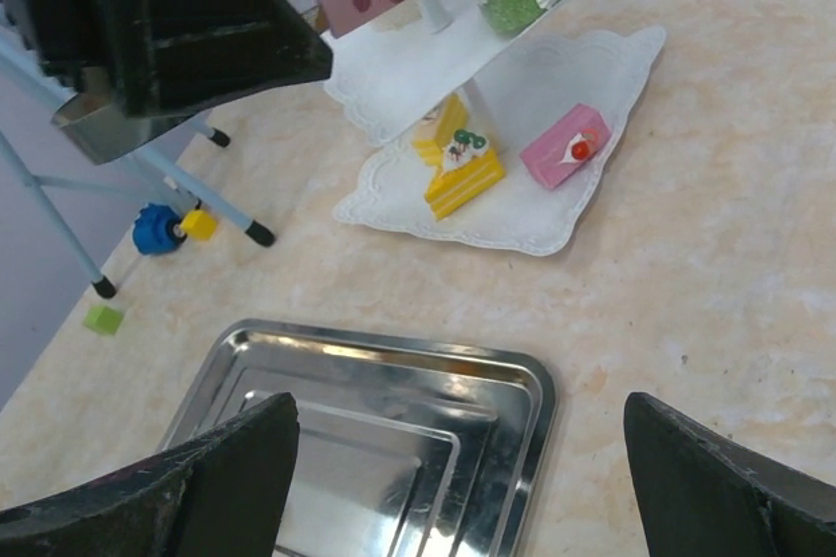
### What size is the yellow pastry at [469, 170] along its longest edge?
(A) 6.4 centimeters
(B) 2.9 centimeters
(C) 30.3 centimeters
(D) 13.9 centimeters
(A) 6.4 centimeters

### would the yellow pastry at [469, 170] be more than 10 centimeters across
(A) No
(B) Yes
(A) No

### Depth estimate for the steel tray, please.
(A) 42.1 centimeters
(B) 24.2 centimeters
(A) 42.1 centimeters

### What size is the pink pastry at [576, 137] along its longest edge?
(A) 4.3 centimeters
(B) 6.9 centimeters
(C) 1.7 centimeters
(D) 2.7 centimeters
(B) 6.9 centimeters

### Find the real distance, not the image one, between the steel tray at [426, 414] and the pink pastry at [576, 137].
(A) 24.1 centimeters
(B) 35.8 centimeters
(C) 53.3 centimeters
(A) 24.1 centimeters

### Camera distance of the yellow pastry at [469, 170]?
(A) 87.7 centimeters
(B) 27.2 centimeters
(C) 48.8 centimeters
(C) 48.8 centimeters

